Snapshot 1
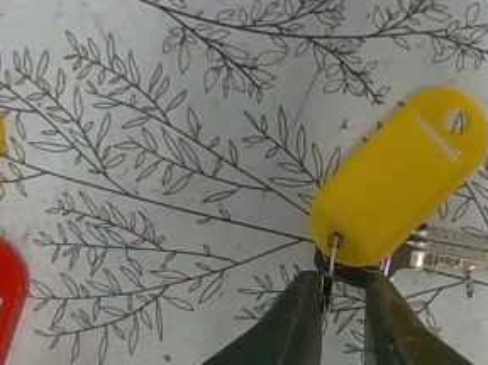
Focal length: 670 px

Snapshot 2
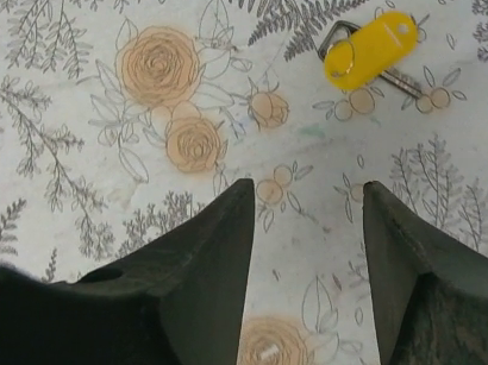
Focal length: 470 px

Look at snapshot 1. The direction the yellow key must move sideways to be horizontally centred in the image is left.
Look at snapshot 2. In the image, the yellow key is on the right.
